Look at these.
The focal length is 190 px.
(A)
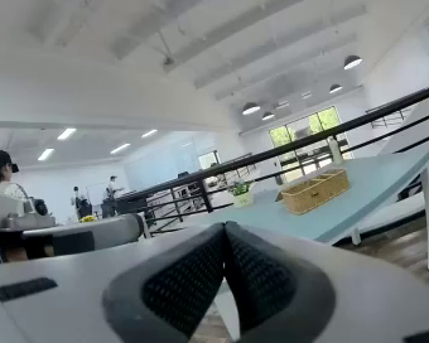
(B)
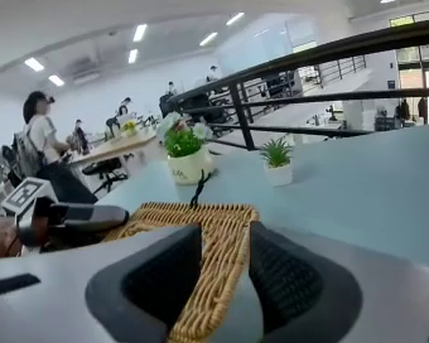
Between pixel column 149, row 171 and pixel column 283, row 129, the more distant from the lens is pixel column 283, row 129.
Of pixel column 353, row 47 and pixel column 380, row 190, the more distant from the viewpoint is pixel column 353, row 47.
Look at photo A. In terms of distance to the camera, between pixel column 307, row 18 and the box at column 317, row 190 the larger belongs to pixel column 307, row 18.
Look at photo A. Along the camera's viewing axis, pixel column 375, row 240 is 4 feet out.
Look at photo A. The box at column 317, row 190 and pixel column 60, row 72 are 11 feet apart.
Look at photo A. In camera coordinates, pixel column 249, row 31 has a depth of 11 feet.
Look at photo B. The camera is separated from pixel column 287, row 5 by 9 feet.
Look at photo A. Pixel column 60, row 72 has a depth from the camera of 7 feet.
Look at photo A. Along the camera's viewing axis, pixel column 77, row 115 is 8 feet out.
